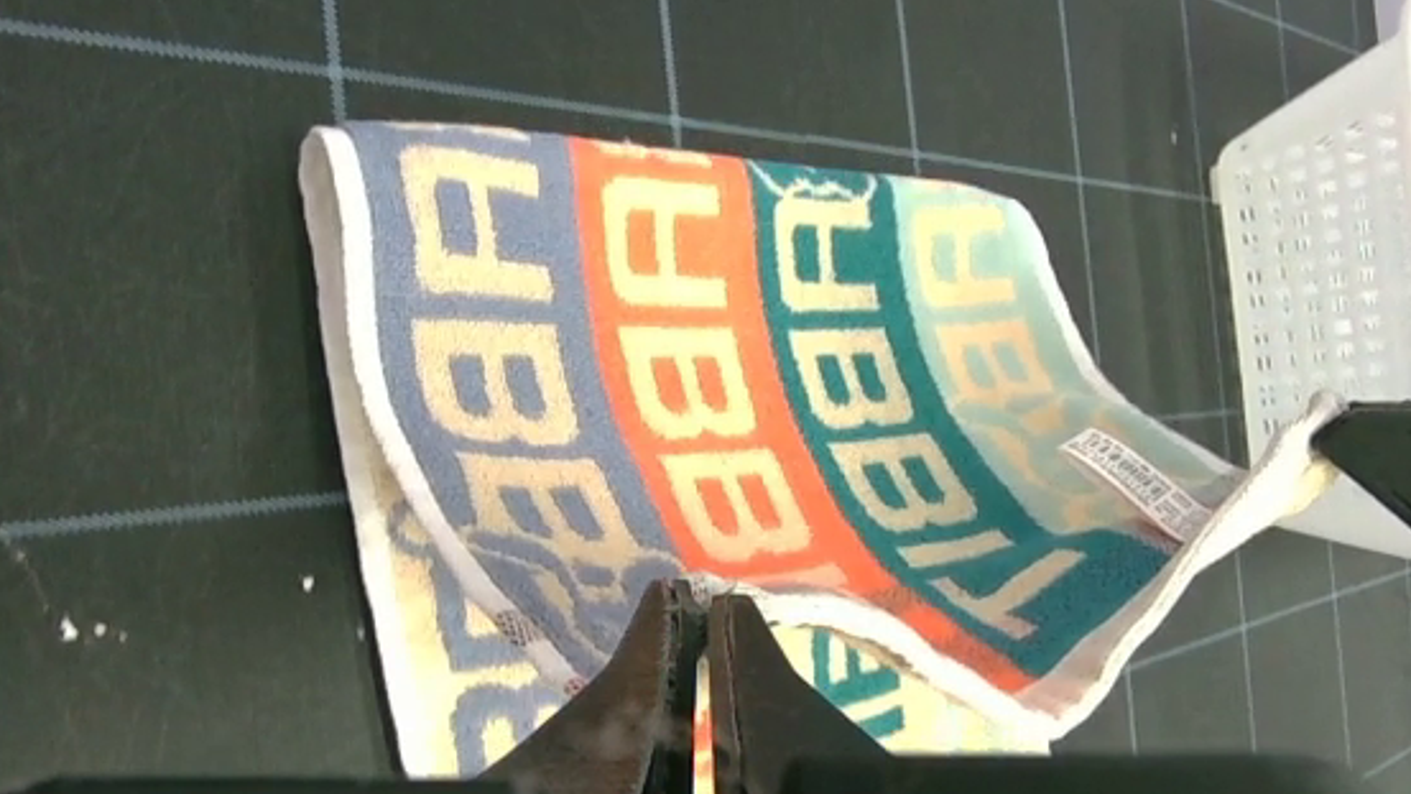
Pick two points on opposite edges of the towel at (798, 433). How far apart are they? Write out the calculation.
Real size ≈ 25.5 cm
Edge pixels: (343, 451), (1335, 412)
Apparent size = √((1335 − 343)² + (451 − 412)²) = 993 px
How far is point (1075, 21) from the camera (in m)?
0.443
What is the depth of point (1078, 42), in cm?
44.4
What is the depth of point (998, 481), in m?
0.310
